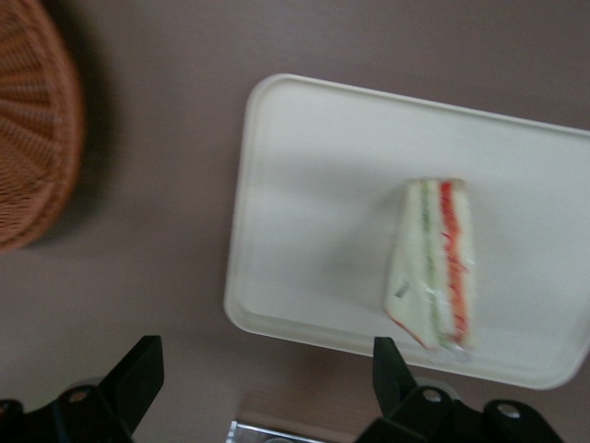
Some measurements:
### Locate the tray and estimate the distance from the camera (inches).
[304, 184], 13.3 inches

